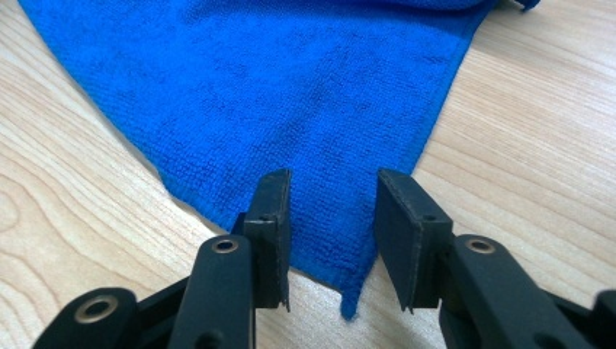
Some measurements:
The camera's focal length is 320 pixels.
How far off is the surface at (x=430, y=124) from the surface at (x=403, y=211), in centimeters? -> 7.5 cm
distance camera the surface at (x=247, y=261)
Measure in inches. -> 2.5 in
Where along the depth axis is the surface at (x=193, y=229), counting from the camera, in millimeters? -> 113 mm
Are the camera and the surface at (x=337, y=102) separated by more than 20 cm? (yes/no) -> No
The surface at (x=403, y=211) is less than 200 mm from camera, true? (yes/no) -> Yes
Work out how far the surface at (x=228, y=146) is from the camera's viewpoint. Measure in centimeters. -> 11.4 cm
